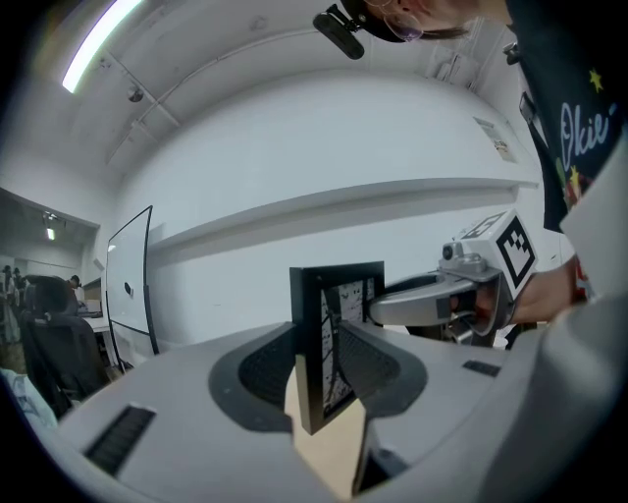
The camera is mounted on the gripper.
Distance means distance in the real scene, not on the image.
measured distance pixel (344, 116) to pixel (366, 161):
44cm
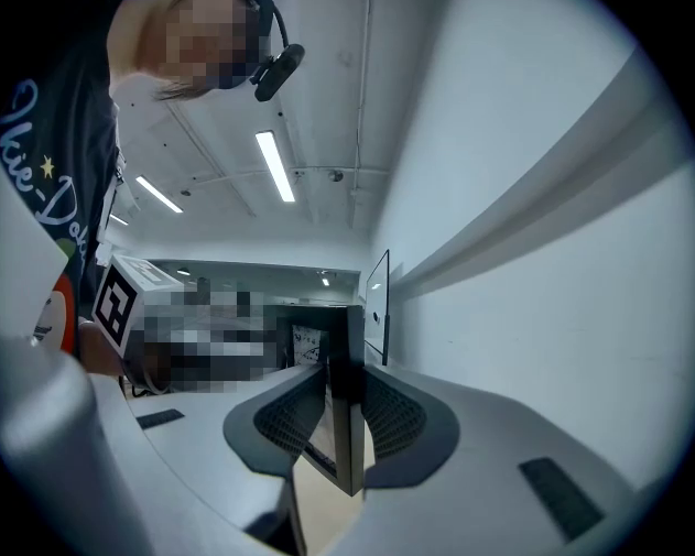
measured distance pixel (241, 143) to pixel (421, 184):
254cm
